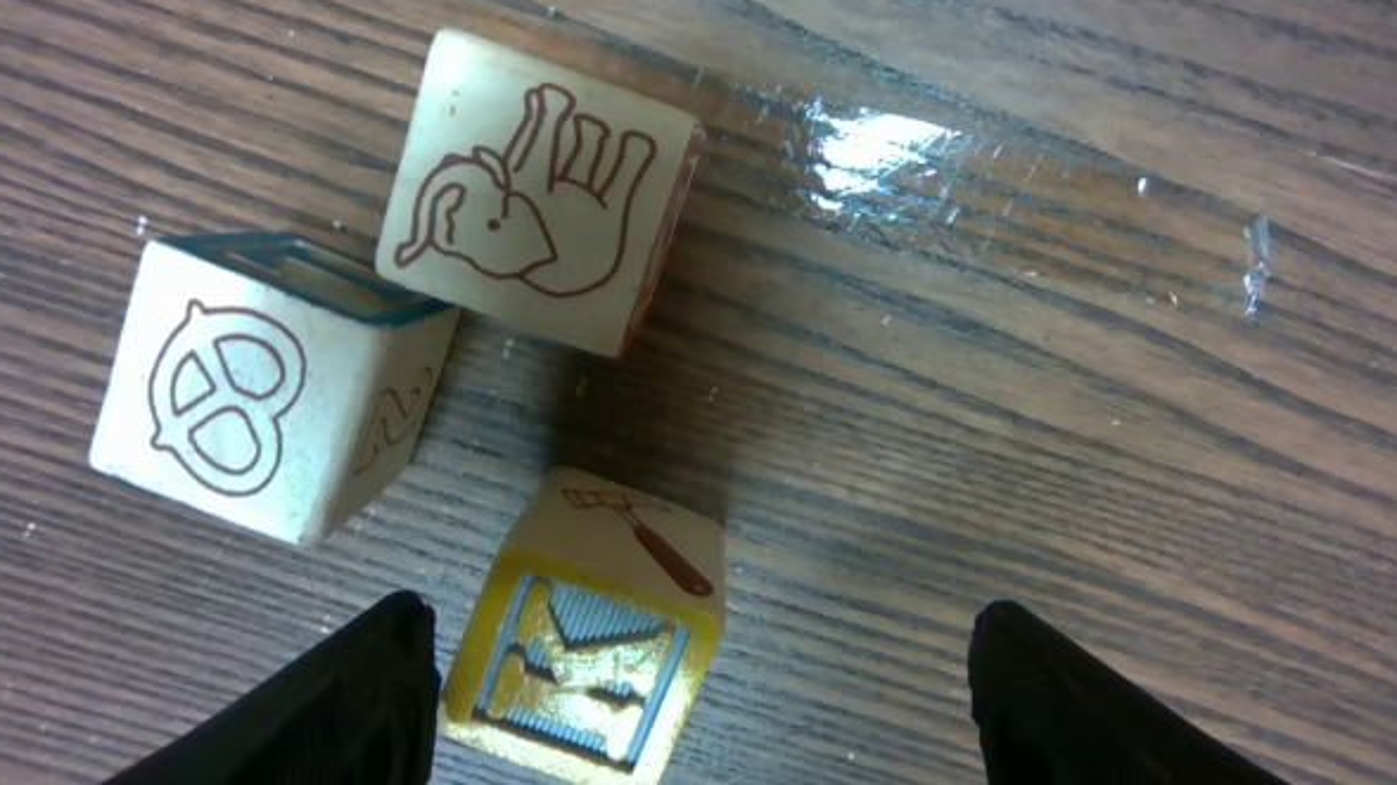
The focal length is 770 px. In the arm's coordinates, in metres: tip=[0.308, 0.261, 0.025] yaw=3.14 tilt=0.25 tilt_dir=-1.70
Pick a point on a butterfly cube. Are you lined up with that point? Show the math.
Butterfly cube: at (594, 632)
Spot straight below the gripper: (719, 623)
Offset right in the picture ≈ -0.016 m
Offset up in the picture ≈ 0.000 m
Picture right, in the arm's axes = (cos(yaw), sin(yaw)) = (cos(3.14), sin(3.14)) = (-1.000, 0.002)
Picture up, in the arm's axes = (-sin(yaw), cos(yaw)) = (-0.002, -1.000)
Move = offset right · picture right + offset up · picture up = -0.016 · (-1.000, 0.002) + 0.000 · (-0.002, -1.000) = (0.016, 0.000) m
Target = tip + move = (0.308, 0.261) + (0.016, 0.000) = (0.324, 0.261) m
Length of the move = √(0.016² + 0.000²) = 0.016 m
Lined up (within 0.02 m)? 0.016 < 0.02, so yes
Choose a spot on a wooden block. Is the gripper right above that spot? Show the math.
Wooden block: at (278, 366)
Spot straight below the gripper: (719, 623)
Offset right in the picture ≈ -0.052 m
Offset up in the picture ≈ 0.034 m
Picture right, in the arm's axes = (cos(yaw), sin(yaw)) = (cos(3.14), sin(3.14)) = (-1.000, 0.002)
Picture up, in the arm's axes = (-sin(yaw), cos(yaw)) = (-0.002, -1.000)
Move = offset right · picture right + offset up · picture up = -0.052 · (-1.000, 0.002) + 0.034 · (-0.002, -1.000) = (0.052, -0.034) m
Target = tip + move = (0.308, 0.261) + (0.052, -0.034) = (0.360, 0.227) m
Length of the move = √(0.052² + (-0.034)²) = 0.062 m
Lined up (within 0.02 m)? 0.062 ≥ 0.02, so no
